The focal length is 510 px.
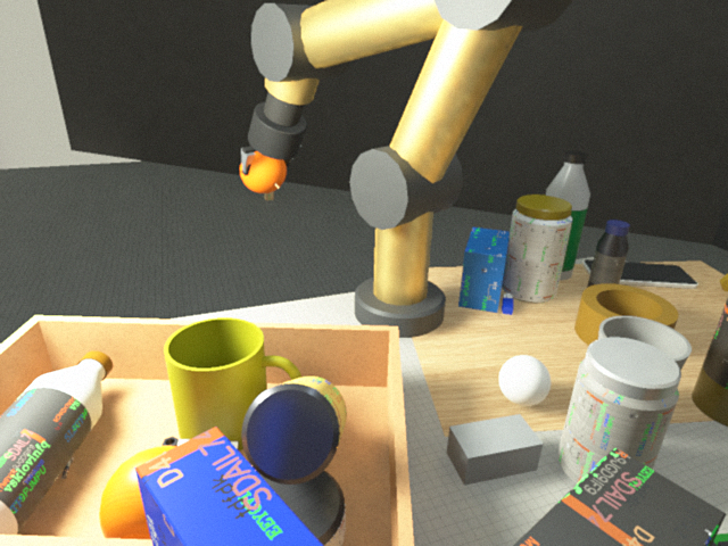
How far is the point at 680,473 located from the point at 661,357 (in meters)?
0.130

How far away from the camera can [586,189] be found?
0.755 metres

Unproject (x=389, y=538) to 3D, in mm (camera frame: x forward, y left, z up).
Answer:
(391, -20, -203)

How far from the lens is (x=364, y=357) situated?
539mm

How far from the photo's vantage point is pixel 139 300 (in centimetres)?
227.6

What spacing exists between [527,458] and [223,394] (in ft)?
0.884

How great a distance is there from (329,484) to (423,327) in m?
0.287

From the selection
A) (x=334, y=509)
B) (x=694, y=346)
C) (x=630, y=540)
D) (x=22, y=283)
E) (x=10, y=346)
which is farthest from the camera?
(x=22, y=283)

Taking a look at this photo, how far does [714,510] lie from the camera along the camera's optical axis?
30.9 centimetres

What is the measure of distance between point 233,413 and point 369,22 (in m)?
0.421

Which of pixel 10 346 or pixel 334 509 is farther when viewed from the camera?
pixel 10 346

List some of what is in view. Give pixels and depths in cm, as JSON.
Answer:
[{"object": "bottle", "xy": [46, 435], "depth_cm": 40.2}, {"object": "box", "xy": [484, 270], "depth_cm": 68.9}, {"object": "phone", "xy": [652, 275], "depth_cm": 81.0}, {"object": "ball", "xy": [524, 380], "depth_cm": 50.9}]

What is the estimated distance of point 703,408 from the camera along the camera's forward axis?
1.742ft

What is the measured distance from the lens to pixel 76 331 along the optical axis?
53.3cm

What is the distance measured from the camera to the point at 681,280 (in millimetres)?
798

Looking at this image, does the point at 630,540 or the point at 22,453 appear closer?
the point at 630,540

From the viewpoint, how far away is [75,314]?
2.159 m

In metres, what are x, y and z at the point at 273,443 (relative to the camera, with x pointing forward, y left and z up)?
(0.340, 0.060, -0.113)
